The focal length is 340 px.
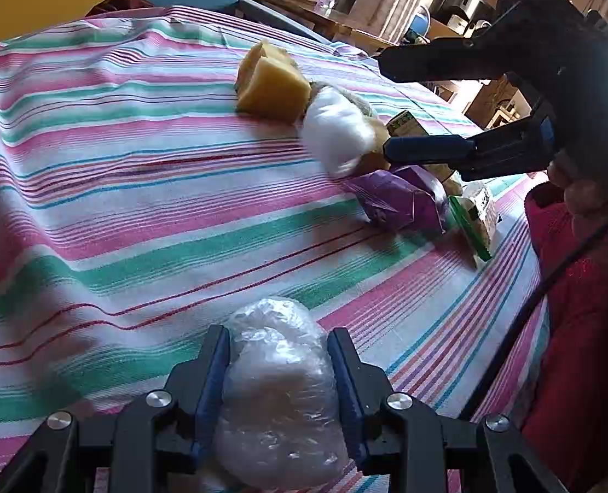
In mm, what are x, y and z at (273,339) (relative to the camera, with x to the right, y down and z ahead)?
(-10, 31, 109)

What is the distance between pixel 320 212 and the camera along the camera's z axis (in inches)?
8.47

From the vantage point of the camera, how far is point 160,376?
10.1cm

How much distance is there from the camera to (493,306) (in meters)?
0.224

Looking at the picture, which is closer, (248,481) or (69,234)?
(248,481)

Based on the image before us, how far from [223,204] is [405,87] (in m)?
0.611

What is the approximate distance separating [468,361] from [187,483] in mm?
162

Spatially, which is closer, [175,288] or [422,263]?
[175,288]

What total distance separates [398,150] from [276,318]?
136 mm

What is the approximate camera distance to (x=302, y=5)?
94.8cm

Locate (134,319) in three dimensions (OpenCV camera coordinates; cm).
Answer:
(-6.4, 2.8, 11.5)

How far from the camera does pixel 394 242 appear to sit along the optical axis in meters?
0.225

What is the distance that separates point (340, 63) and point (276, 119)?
356 millimetres

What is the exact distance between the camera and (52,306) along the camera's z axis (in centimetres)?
9.4

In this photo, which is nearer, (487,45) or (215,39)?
(487,45)

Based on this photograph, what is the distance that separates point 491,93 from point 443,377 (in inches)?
116.68

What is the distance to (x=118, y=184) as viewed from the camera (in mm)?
158

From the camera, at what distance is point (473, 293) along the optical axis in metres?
0.224

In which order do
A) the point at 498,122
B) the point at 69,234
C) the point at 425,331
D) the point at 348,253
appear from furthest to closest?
the point at 498,122
the point at 348,253
the point at 425,331
the point at 69,234

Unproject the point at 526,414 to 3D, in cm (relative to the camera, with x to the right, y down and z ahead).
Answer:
(14.7, 10.7, 16.3)

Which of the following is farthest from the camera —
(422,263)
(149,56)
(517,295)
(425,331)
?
(149,56)

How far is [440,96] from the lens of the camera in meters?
1.963

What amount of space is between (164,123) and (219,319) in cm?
16.1
